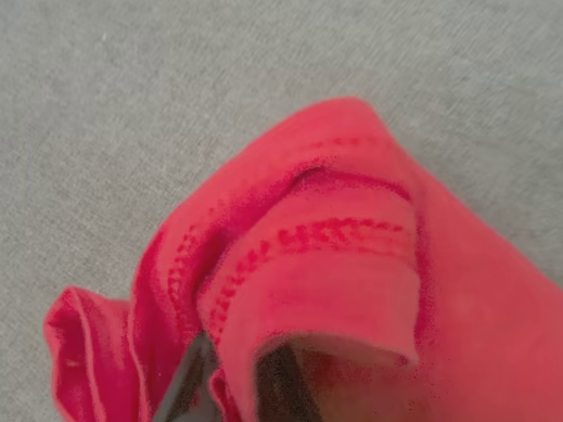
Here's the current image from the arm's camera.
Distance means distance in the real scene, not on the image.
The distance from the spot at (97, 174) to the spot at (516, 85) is 16.0 centimeters.
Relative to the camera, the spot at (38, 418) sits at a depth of 18.5 centimeters.
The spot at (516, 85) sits 19.5 centimeters from the camera.
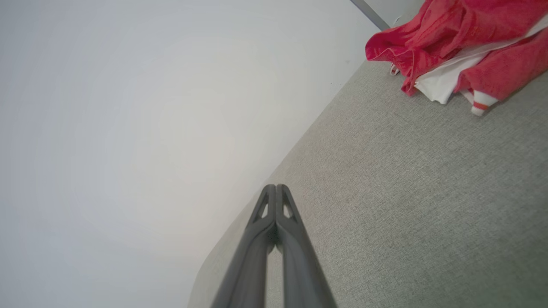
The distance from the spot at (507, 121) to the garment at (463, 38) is 6.8 centimeters.
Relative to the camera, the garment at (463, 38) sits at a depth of 15.0 centimeters.
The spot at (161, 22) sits 46.8 centimeters from the camera.
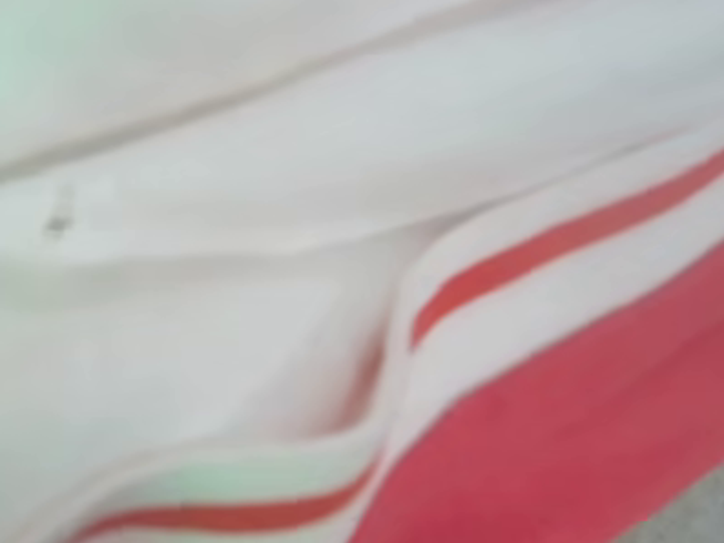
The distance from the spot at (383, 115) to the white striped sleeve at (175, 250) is 2.8 centimeters.
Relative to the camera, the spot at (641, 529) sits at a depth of 15.2 centimeters.
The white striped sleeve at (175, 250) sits 8.3 centimeters from the camera.
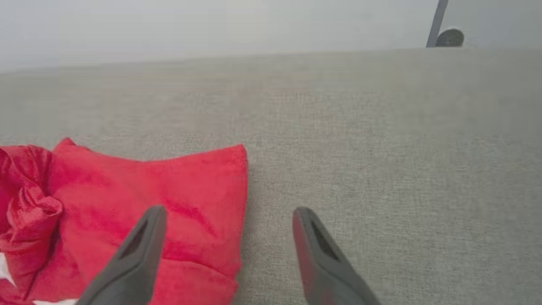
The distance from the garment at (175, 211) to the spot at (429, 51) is 33.3 centimeters.
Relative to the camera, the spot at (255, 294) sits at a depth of 20.6 centimeters.
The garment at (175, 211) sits 20.5 centimeters from the camera.
